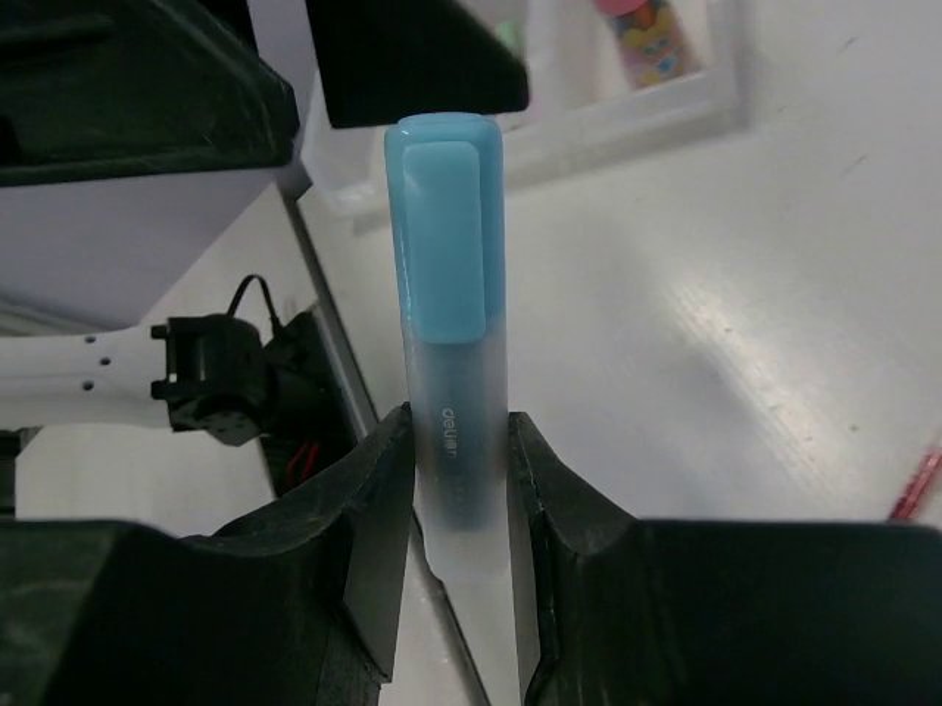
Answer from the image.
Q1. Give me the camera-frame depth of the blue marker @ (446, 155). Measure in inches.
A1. About 4.2 in from the camera.

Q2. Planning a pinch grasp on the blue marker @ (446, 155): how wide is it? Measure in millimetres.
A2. Roughly 22 mm.

